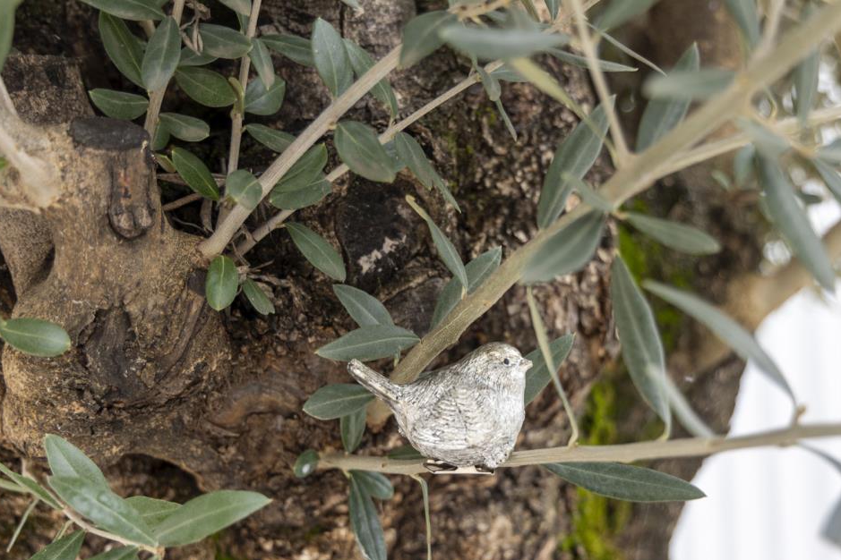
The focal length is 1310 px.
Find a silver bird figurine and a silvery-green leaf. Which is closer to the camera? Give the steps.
Silver bird figurine: pixel (458, 408), depth ≈ 51.9 cm
Silvery-green leaf: pixel (639, 338), depth ≈ 43.7 cm
Compare the depths: 43.7 < 51.9
Answer: silvery-green leaf
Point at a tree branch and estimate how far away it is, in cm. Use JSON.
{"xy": [678, 447], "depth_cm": 42.5}
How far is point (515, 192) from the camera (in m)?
0.683
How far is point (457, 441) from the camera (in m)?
0.519
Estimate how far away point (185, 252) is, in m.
0.553
